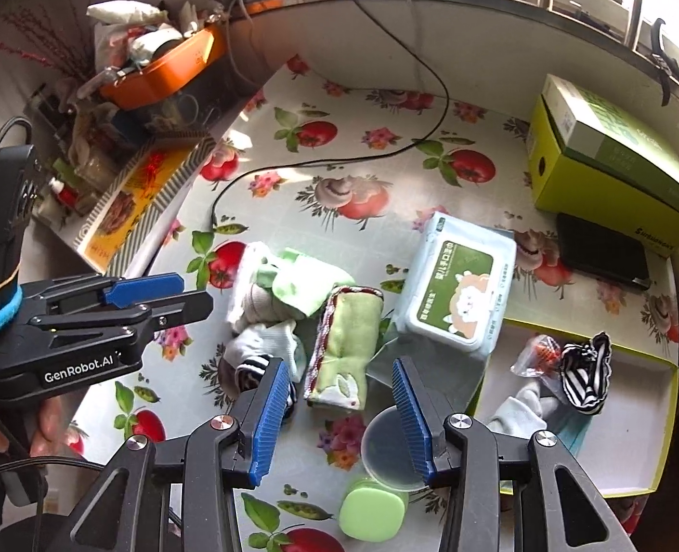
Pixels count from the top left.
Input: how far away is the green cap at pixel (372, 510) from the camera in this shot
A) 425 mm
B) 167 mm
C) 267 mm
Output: B) 167 mm
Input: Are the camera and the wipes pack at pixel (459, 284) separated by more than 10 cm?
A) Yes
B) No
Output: A) Yes
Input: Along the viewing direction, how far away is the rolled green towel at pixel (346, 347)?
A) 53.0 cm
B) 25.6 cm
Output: B) 25.6 cm
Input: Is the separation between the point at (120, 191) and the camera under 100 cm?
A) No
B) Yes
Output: B) Yes
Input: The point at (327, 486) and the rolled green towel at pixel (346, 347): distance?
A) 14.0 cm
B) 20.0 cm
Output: A) 14.0 cm
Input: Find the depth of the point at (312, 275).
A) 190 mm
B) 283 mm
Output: B) 283 mm
